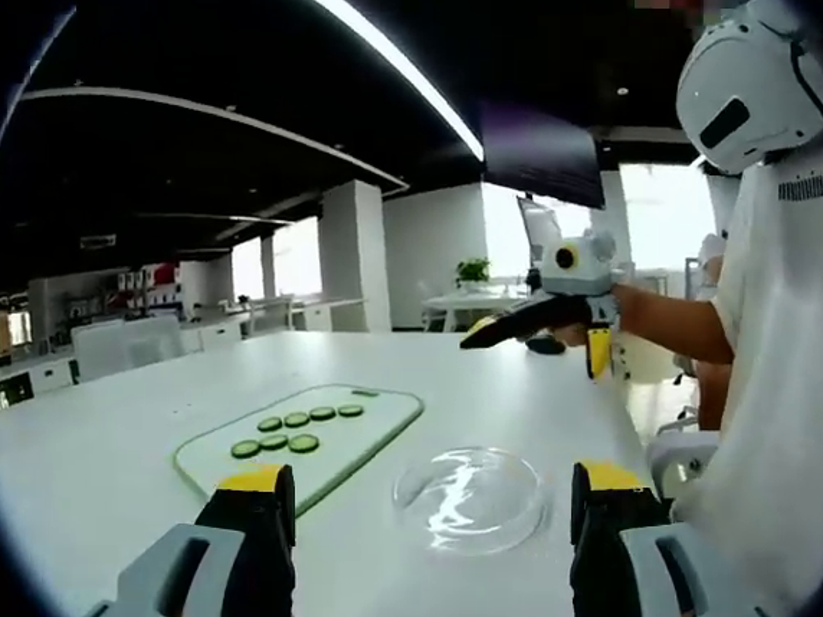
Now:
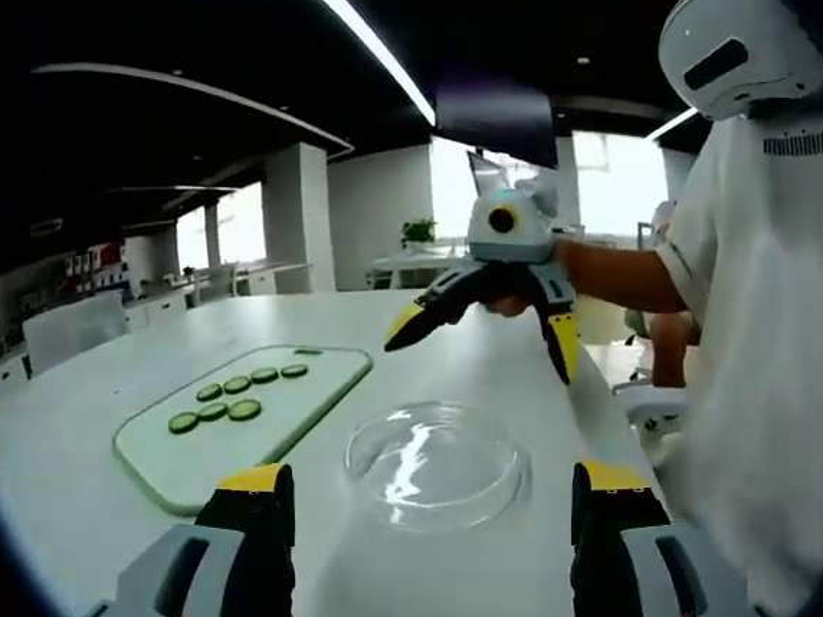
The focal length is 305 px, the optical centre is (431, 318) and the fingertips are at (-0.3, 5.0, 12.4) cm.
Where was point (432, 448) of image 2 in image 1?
[475, 486]
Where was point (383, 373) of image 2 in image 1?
[433, 417]
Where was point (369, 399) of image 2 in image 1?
[419, 441]
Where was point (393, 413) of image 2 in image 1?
[440, 455]
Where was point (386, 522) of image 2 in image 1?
[426, 546]
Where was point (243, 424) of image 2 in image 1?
[303, 456]
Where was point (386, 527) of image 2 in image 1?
[426, 550]
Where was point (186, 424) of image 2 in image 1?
[248, 451]
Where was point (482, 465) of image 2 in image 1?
[513, 500]
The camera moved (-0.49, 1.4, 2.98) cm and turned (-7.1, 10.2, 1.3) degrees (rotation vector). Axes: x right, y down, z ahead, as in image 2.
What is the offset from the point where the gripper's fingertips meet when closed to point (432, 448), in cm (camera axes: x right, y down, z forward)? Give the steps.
In image 1: (475, 486)
Lens distortion: too large to triangulate
Estimated depth ≈ 19.5 cm
Right of the camera ≈ 0.1 cm
Down from the camera ≈ 8.9 cm
From the fingertips = (right, down, depth) - fingertips = (0.1, 8.9, 19.5) - (-0.3, 5.0, 12.4) = (0.4, 3.9, 7.1) cm
Between the fingers? no
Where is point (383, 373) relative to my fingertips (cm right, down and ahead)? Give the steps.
In image 1: (433, 417)
Lens distortion: small
With the camera's turn undone = (433, 417) rotated by (7.1, -10.2, -1.3) degrees = (381, 378)
Shift in y = 378 - 373 = 5 px, too small to triangulate
Estimated depth ≈ 32.2 cm
Right of the camera = (x - centre x) * depth / focal length = (383 - 431) * 32.2 / 305 = -5.1 cm
Down from the camera = (y - centre y) * depth / focal length = (373 - 318) * 32.2 / 305 = 5.8 cm
From the fingertips = (right, down, depth) - fingertips = (-5.1, 5.8, 32.2) - (-0.3, 5.0, 12.4) = (-4.8, 0.8, 19.8) cm
Between the fingers? no
